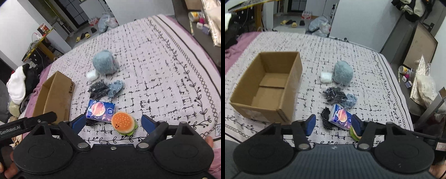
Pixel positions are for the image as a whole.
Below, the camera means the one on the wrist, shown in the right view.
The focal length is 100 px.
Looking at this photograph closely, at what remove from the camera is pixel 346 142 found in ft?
0.87

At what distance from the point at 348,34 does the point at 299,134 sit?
1637mm

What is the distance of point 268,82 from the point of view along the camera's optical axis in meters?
0.30

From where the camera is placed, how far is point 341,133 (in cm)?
27.8

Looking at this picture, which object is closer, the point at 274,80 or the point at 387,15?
the point at 274,80

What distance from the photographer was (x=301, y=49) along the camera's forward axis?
1.529 ft

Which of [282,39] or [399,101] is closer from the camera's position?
[399,101]

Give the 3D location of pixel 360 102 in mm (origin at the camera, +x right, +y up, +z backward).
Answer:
(97, -38, -362)

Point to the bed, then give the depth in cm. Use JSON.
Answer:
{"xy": [362, 57], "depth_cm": 55.1}

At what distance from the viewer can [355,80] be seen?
422 millimetres

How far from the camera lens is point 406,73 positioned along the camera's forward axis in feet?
2.09

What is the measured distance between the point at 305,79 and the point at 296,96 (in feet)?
0.28

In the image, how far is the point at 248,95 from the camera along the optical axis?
0.739 feet

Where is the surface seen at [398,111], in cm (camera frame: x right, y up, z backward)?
(27.1, -8.3, -36.6)

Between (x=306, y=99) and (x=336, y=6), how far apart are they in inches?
59.19

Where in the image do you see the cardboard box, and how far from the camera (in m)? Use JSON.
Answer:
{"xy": [266, 82], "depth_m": 0.296}

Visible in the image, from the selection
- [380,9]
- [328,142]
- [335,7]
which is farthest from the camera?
[335,7]

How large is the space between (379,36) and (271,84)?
1.65m

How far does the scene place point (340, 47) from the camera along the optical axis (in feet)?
1.83
